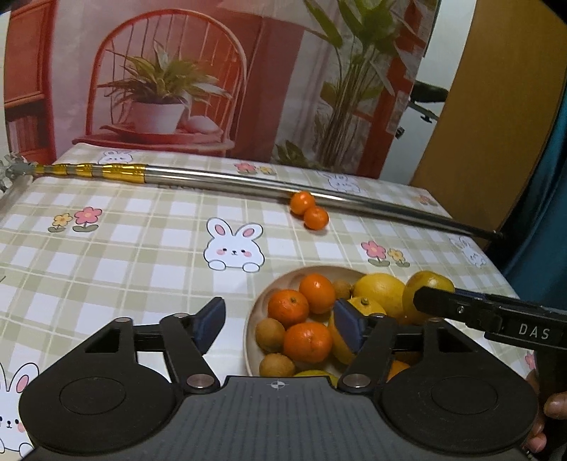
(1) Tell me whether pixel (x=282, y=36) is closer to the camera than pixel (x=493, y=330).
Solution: no
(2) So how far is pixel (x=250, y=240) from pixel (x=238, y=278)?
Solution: 65 millimeters
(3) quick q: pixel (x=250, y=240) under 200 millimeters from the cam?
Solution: no
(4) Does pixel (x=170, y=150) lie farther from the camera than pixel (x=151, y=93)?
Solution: yes
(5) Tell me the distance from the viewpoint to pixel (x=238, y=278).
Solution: 275 millimeters
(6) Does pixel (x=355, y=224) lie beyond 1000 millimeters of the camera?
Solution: no
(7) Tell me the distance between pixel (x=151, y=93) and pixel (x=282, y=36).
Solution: 357 millimeters
